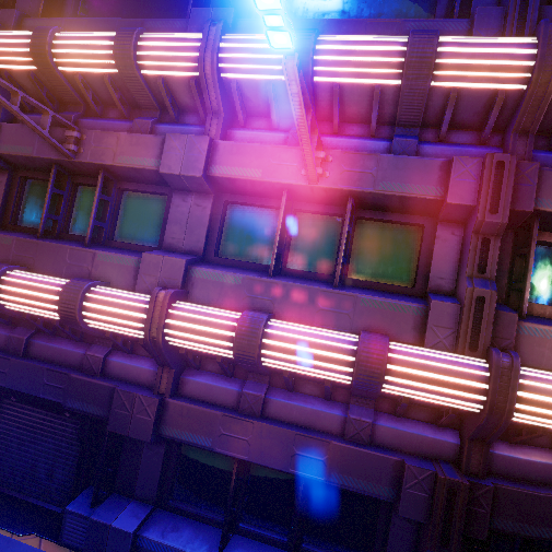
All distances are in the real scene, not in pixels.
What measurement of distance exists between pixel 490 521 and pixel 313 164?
5821mm

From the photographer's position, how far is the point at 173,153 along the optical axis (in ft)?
21.5

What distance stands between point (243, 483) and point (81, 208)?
661cm

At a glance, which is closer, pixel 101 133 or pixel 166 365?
pixel 166 365

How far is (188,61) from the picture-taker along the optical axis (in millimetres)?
6259

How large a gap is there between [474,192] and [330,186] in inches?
87.6

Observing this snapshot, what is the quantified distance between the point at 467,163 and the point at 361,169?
1.61 m

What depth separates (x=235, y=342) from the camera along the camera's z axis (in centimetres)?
535

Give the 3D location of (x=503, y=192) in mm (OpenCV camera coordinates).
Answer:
(3291, -1196, 4870)

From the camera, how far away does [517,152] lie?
17.0 feet

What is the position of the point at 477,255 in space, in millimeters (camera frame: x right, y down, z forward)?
(2991, -304, 5013)

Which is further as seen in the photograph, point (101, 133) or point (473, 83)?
point (101, 133)

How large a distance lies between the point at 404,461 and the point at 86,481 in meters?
6.05

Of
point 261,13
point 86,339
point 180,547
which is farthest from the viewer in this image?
point 86,339

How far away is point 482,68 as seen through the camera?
4.95 meters

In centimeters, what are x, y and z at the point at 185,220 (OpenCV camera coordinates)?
(-175, -108, 697)

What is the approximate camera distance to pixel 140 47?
647 centimetres

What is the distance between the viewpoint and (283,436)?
564 cm

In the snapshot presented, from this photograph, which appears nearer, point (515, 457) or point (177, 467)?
point (515, 457)

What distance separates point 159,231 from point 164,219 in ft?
1.15

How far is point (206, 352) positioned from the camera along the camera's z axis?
6005 mm

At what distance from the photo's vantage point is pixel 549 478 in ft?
16.3

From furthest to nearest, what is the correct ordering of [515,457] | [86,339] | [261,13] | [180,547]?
[86,339] > [180,547] > [515,457] > [261,13]
